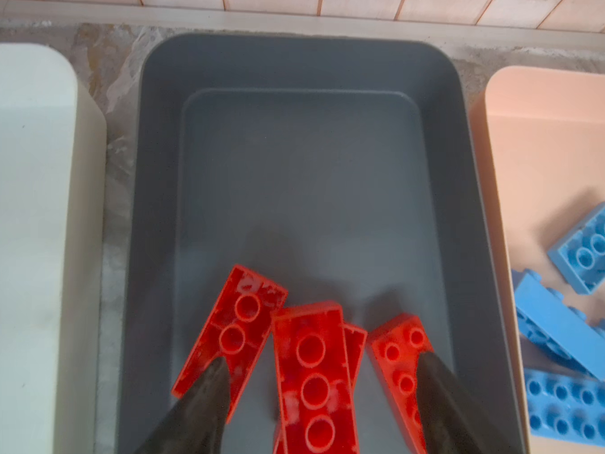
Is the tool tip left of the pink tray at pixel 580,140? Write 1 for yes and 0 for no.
1
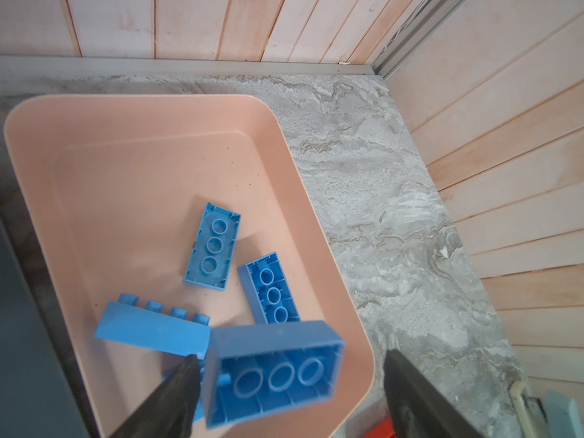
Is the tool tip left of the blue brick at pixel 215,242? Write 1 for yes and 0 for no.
0
